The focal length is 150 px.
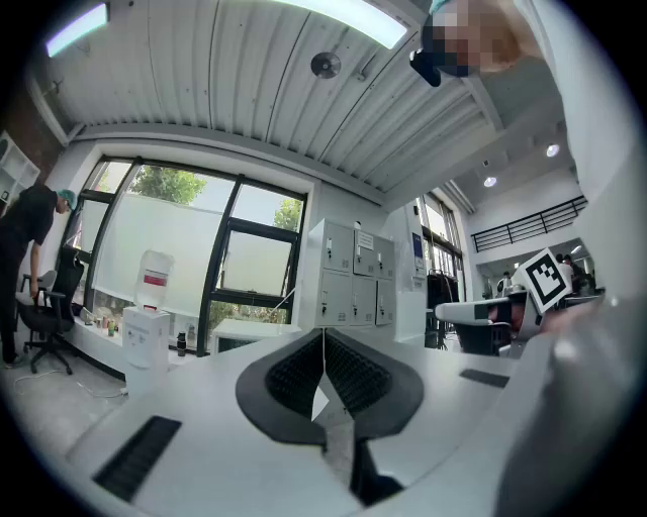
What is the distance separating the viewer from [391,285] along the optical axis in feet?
4.926

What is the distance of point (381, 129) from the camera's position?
1.395 m

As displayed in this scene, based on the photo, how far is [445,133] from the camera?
1.224 metres

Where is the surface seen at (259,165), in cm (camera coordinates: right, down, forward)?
(-78.2, -111.8, 166.0)

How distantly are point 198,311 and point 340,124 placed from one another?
8.532 feet

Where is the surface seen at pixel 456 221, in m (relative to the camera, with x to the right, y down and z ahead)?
(5.563, -1.384, 5.078)

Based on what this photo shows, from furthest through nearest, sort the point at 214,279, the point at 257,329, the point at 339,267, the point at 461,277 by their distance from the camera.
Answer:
1. the point at 461,277
2. the point at 214,279
3. the point at 339,267
4. the point at 257,329

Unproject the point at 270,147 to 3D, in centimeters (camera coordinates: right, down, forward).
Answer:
(-65.6, -135.5, 164.6)

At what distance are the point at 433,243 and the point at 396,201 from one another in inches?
90.24

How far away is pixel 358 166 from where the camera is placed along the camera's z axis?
1.974m

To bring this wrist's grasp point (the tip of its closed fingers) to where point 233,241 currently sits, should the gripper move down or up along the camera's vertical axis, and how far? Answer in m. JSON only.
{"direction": "up", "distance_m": 0.214}

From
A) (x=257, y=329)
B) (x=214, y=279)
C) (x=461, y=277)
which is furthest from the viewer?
(x=461, y=277)

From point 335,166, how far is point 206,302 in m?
2.347

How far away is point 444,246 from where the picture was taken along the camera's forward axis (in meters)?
3.922

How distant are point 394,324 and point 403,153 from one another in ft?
6.919

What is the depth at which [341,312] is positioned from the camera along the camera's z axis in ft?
3.906

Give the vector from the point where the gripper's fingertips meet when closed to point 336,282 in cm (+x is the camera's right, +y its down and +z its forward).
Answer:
(10.4, 17.1, 112.2)

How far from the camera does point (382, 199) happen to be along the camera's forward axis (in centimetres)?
235.8

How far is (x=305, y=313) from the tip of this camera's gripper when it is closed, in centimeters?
126.8

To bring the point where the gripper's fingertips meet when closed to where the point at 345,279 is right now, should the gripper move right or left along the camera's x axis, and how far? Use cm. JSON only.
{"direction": "right", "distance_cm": 18.5}

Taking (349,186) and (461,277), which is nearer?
(349,186)

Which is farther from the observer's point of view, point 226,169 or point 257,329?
point 226,169

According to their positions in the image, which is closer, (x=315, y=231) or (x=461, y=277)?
(x=315, y=231)

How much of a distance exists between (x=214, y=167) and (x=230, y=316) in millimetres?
1928

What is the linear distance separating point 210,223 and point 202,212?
0.646 ft

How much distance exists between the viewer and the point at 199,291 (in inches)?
54.99

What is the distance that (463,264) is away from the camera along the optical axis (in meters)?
4.512
